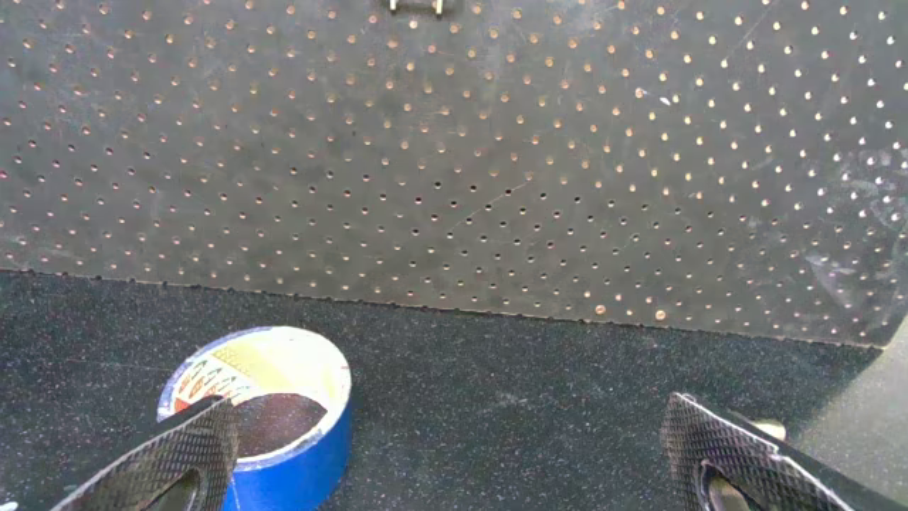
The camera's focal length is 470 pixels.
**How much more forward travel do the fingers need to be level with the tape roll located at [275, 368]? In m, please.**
Roughly 0.139 meters.

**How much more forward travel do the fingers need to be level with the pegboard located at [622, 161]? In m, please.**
Roughly 0.251 meters.

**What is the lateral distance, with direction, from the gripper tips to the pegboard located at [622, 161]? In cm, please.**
Should be 11.6 centimeters right.

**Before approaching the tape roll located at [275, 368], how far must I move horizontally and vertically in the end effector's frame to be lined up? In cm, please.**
Go 10.8 centimeters left and 11.5 centimeters down.

